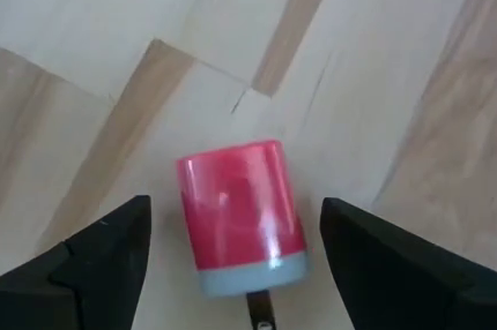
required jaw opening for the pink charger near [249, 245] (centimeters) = 3
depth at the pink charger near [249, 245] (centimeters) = 10
